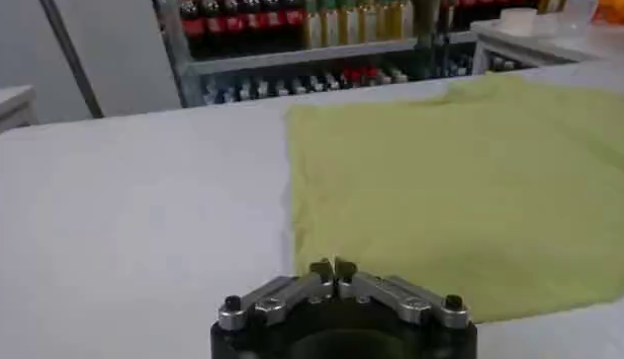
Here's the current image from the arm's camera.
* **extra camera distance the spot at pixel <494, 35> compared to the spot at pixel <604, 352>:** 85.3 centimetres
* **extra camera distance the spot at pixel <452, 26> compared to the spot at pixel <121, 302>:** 104.3 centimetres
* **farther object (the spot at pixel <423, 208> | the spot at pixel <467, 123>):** The spot at pixel <467, 123>
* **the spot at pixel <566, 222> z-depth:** 29.0 centimetres
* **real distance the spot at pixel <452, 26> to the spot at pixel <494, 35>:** 28.8 centimetres
